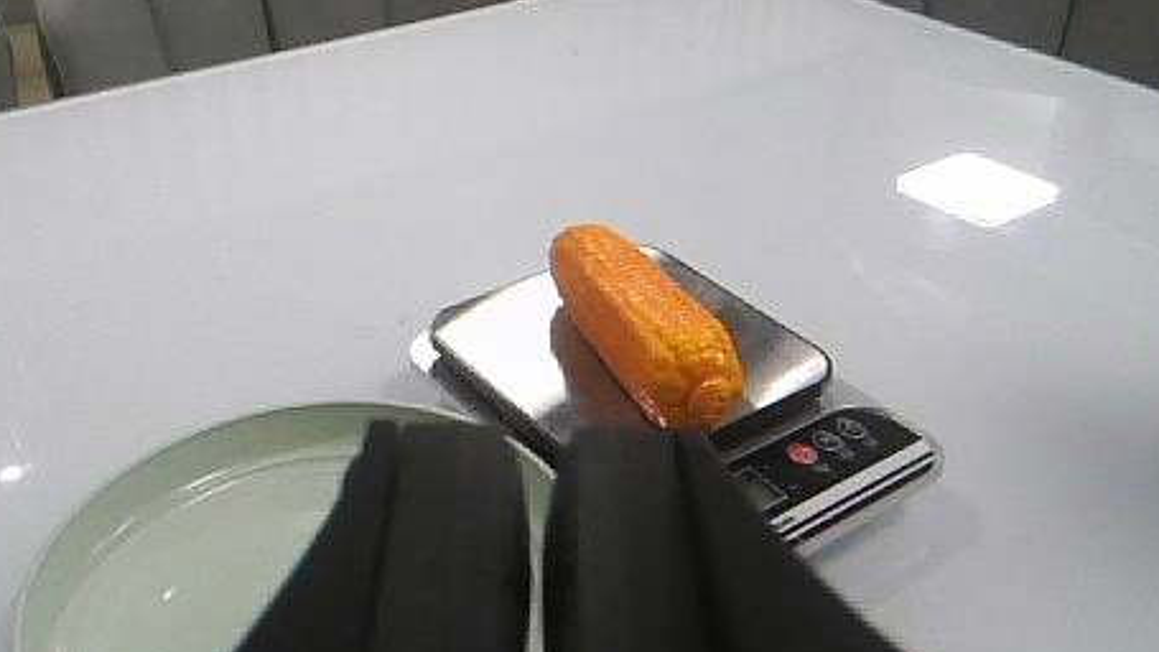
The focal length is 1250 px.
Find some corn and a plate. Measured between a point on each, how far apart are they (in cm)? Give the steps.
Corn: at (645, 324), depth ~ 49.5 cm
Plate: at (182, 561), depth ~ 46.6 cm
Gap in the image plane ~ 19.5 cm
Depth gap = 49.5 - 46.6 = 2.9 cm
Total distance = sqrt(gap in the image plane**2 + depth gap**2) = sqrt(19.5**2 + 2.9**2) = 19.7 cm
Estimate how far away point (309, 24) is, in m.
1.28
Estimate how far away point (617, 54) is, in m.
0.97
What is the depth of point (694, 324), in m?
0.49
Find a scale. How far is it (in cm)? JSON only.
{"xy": [500, 347], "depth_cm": 54.5}
